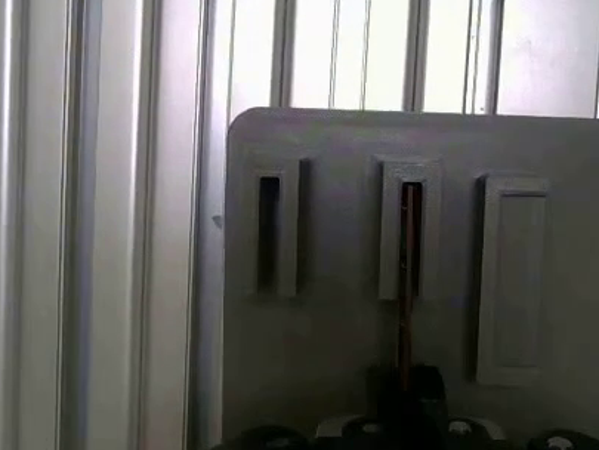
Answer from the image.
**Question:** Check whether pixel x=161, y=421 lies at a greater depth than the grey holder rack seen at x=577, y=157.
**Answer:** Yes.

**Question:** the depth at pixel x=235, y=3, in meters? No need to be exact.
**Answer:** It's roughly 0.17 meters from the lens.

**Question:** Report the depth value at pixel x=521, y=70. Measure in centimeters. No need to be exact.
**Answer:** 17 centimeters or so.

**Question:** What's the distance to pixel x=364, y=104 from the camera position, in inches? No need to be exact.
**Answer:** It's 7 inches away.

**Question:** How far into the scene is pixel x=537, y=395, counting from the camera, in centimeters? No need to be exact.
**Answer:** I'd say 17 centimeters.

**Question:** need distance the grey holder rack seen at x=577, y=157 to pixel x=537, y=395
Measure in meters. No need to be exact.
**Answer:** I'd say 0.07 meters.

